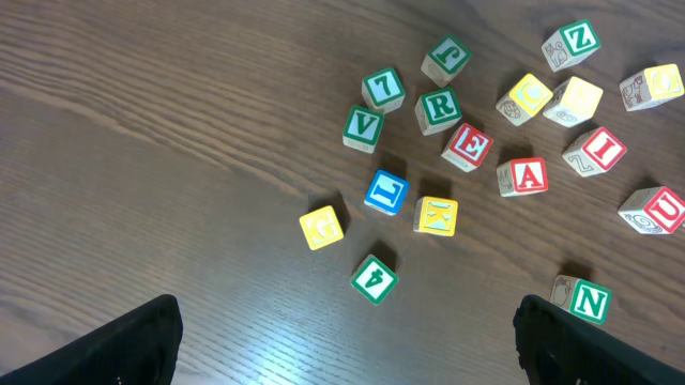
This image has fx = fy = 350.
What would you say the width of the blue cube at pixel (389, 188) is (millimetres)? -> 31
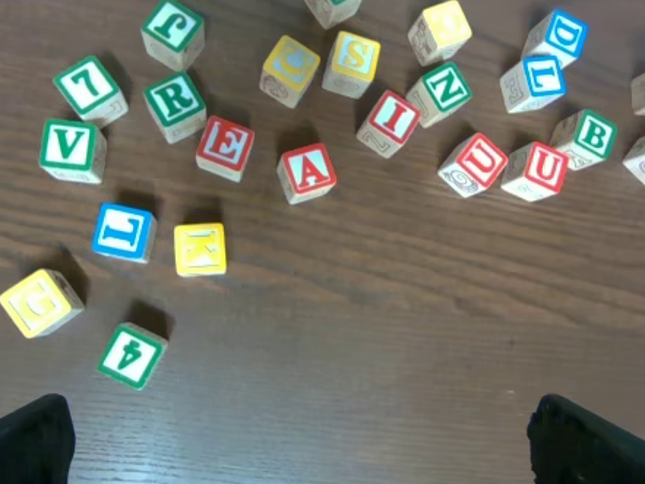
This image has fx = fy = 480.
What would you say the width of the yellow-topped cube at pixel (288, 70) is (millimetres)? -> 31
